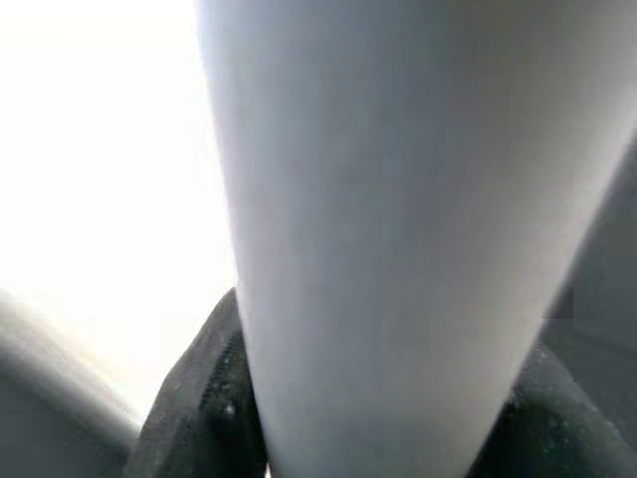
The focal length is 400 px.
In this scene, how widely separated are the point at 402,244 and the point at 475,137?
0.015 metres

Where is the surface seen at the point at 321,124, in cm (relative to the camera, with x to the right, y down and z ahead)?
(0.0, -1.3, 4.6)

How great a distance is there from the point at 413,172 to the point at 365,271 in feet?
0.046

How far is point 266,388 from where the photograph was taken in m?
0.060

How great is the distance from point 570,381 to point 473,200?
0.119 feet

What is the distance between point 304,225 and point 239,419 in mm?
31

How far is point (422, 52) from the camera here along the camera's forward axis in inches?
1.55

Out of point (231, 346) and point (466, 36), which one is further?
point (231, 346)

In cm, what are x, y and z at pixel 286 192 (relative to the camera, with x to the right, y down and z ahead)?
(-0.4, -0.5, 5.1)

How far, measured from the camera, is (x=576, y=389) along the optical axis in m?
0.060

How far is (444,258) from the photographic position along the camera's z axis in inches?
1.97

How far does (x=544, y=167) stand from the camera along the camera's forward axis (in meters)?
0.072

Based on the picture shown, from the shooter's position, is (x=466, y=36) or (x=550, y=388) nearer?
(x=466, y=36)

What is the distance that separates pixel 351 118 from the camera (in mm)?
44

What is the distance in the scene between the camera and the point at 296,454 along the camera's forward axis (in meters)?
0.060

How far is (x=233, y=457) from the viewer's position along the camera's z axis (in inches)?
2.40

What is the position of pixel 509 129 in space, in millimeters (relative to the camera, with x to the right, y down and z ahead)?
(21, -12, 44)

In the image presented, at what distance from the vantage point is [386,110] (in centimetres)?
4.3

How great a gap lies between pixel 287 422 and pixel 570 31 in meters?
0.061

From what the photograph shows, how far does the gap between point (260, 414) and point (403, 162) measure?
0.145 ft
